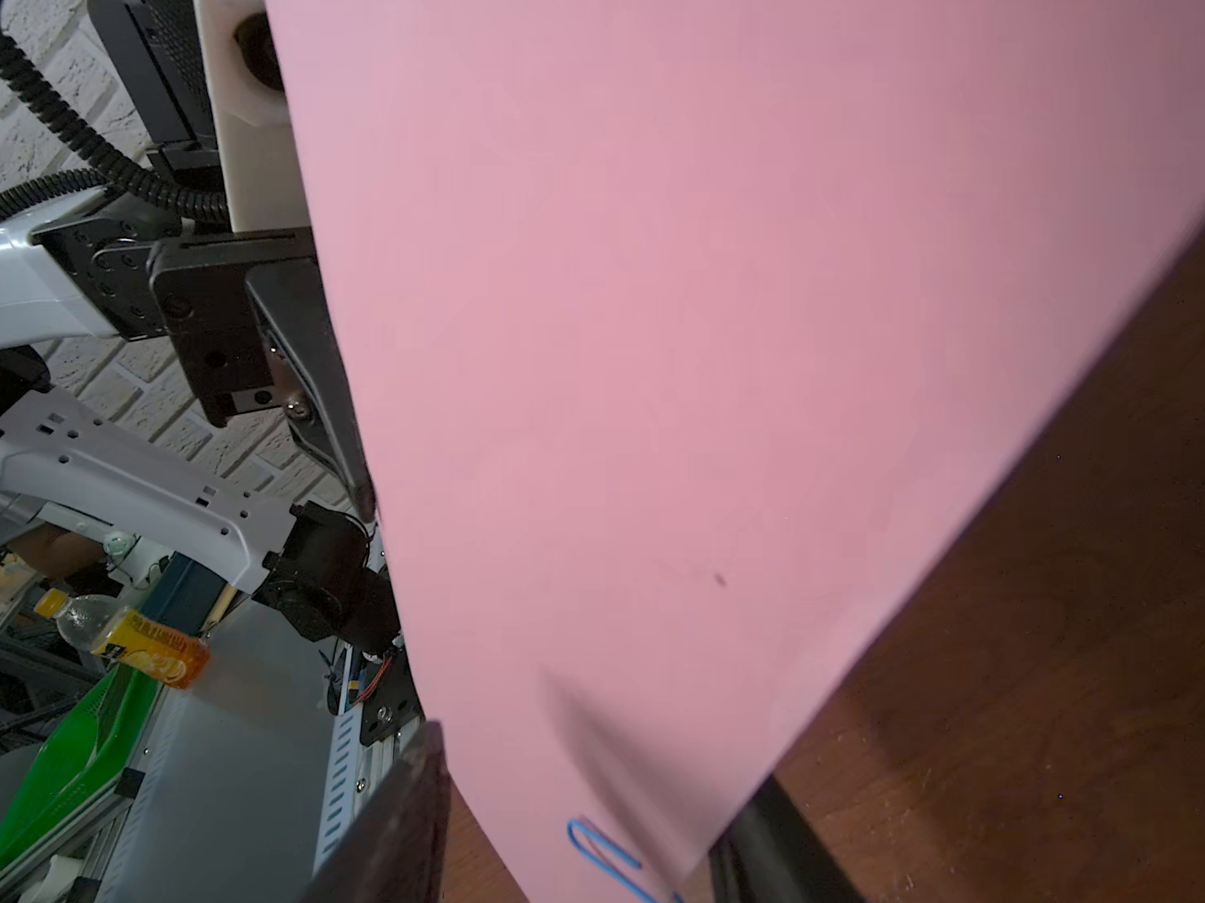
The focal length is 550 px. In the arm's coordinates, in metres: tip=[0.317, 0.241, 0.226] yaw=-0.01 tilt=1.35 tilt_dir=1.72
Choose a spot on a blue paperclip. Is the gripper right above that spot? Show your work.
Blue paperclip: at (629, 874)
Spot straight below the gripper: (591, 757)
Error right in the image ≈ -0.009 m (as if seen from straight overhead; perspective puts the point's pixel right of the landing spot)
Error up in the image ≈ -0.010 m
Image right, in the arm's axes = (cos(yaw), sin(yaw)) = (cos(-0.01), sin(-0.01)) = (1.000, -0.010)
Image up, in the arm's axes = (-sin(yaw), cos(yaw)) = (0.010, 1.000)
Move = error right * image right + error up * image up = -0.009 * (1.000, -0.010) + (-0.010) * (0.010, 1.000) = (-0.009, -0.010) m
Target = tip + move = (0.317, 0.241) + (-0.009, -0.010) = (0.308, 0.231) m
Distance to move = sqrt((-0.009)^2 + (-0.010)^2) = 0.013 m
Lined up (within 0.02 m)? 0.013 < 0.02, so yes
